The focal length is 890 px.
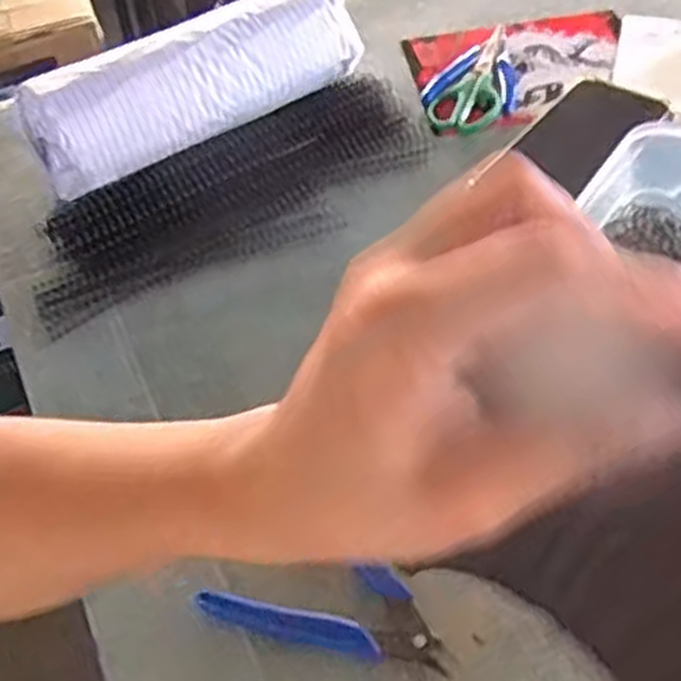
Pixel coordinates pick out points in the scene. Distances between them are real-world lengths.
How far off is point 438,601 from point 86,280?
0.32m

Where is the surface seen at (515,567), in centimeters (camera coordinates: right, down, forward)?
(4.9, 6.3, 26.2)

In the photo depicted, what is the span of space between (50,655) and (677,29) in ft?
3.79

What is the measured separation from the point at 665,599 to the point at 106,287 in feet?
1.50

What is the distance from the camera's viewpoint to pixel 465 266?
7.83 inches

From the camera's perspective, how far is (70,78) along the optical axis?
0.62 m

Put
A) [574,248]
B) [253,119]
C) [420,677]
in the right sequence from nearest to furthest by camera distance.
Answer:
1. [574,248]
2. [420,677]
3. [253,119]

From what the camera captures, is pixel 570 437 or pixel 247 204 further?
pixel 247 204

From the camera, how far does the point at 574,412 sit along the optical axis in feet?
0.68

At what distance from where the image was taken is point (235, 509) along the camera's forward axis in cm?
24.6

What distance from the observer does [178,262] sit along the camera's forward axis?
628mm

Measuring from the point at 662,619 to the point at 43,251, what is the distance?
51.2cm

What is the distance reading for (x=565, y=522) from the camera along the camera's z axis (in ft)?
0.82

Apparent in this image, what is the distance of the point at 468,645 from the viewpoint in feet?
1.43

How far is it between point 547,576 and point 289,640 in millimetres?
216

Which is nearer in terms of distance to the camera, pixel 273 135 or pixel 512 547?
pixel 512 547

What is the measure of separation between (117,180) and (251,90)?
0.12 m

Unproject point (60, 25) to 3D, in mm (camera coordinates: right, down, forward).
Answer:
(-376, -421, 1137)

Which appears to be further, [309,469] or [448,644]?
[448,644]

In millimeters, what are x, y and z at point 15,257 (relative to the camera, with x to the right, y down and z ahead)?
(-240, -62, 649)

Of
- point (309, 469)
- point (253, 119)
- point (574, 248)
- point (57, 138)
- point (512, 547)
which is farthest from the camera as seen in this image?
point (253, 119)

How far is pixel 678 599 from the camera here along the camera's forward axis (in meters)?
0.23

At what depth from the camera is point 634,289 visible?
19.1 centimetres
